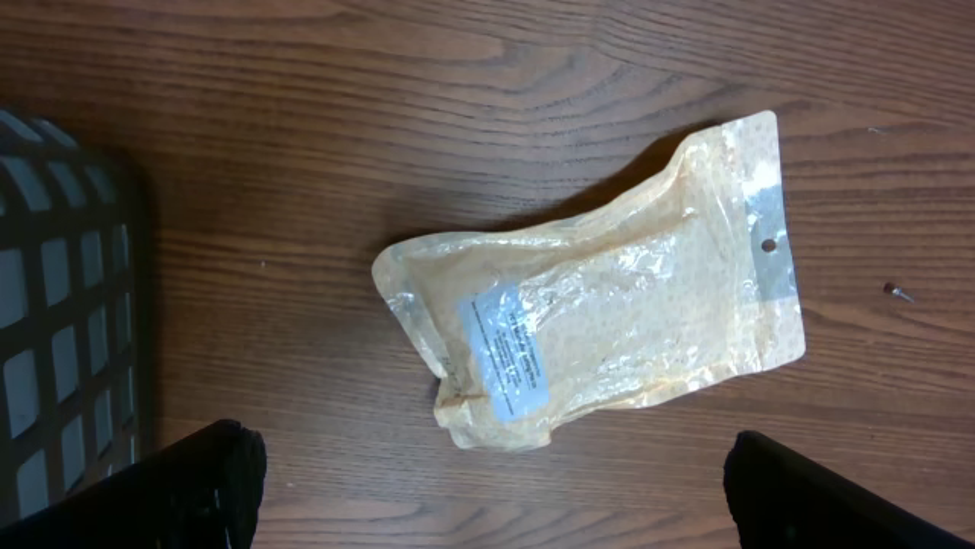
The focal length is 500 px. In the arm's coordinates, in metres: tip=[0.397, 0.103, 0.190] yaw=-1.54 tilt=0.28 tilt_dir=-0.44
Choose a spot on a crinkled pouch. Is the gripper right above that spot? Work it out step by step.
Crinkled pouch: pixel (611, 307)
Going straight down, the gripper lands at: (446, 274)
Offset right in the picture ≈ 0.089 m
Offset up in the picture ≈ -0.019 m
Picture right, in the arm's axes = (cos(yaw), sin(yaw)) = (cos(-1.54), sin(-1.54)) = (0.031, -1.000)
Picture up, in the arm's axes = (-sin(yaw), cos(yaw)) = (1.000, 0.031)
Move = offset right × picture right + offset up × picture up = 0.089 × (0.031, -1.000) + (-0.019) × (1.000, 0.031) = (-0.016, -0.090) m
Goal = tip + move = (0.397, 0.103) + (-0.016, -0.090) = (0.381, 0.013) m
Distance to move = √((-0.016)² + (-0.090)²) = 0.091 m
Lined up (within 0.02 m)? 0.091 ≥ 0.02, so no
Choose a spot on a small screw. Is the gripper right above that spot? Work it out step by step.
Small screw: pixel (891, 288)
Going straight down, the gripper lands at: (446, 274)
Offset right in the picture ≈ 0.296 m
Offset up in the picture ≈ -0.022 m
Picture right, in the arm's axes = (cos(yaw), sin(yaw)) = (cos(-1.54), sin(-1.54)) = (0.031, -1.000)
Picture up, in the arm's axes = (-sin(yaw), cos(yaw)) = (1.000, 0.031)
Move = offset right × picture right + offset up × picture up = 0.296 × (0.031, -1.000) + (-0.022) × (1.000, 0.031) = (-0.013, -0.297) m
Goal = tip + move = (0.397, 0.103) + (-0.013, -0.297) = (0.384, -0.194) m
Distance to move = √((-0.013)² + (-0.297)²) = 0.297 m
Lined up (within 0.02 m)? 0.297 ≥ 0.02, so no
